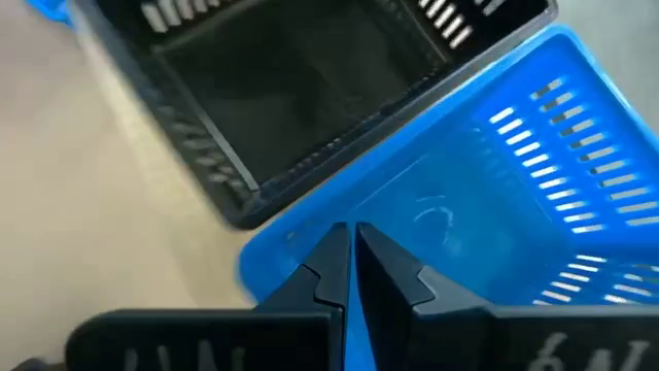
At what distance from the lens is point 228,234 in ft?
0.943

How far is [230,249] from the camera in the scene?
286 millimetres

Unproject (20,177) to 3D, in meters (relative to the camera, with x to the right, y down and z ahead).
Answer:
(-0.249, -0.007, 0.266)

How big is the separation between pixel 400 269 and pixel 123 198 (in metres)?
0.278

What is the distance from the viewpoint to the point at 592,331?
0.115 ft

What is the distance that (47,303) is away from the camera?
0.834 feet

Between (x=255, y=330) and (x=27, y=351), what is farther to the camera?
(x=27, y=351)

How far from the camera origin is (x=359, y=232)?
0.097 meters

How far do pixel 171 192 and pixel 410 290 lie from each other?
268mm

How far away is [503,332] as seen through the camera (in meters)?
0.036

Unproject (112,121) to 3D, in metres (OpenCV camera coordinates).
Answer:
(-0.188, -0.057, 0.287)

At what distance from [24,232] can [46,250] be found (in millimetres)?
23

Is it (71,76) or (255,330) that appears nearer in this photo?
(255,330)

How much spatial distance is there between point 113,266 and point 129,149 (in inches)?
3.84

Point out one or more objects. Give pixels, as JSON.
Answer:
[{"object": "black basket", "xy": [299, 83]}, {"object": "blue basket", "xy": [484, 186]}]

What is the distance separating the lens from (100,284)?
0.263m

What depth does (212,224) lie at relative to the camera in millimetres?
287

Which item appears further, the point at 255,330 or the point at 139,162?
the point at 139,162
